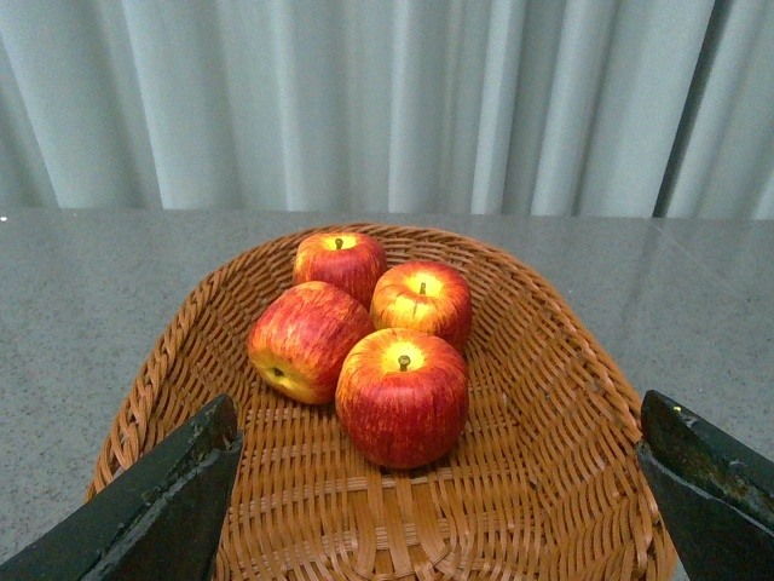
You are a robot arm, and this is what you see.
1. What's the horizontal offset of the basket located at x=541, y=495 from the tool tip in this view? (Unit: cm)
6.7 cm right.
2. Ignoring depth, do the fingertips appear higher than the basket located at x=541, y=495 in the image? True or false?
True.
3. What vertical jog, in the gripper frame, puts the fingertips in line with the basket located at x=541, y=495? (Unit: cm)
13.8 cm down.
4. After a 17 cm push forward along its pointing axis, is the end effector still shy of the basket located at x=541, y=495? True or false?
False.
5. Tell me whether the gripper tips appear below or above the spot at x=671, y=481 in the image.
Above.
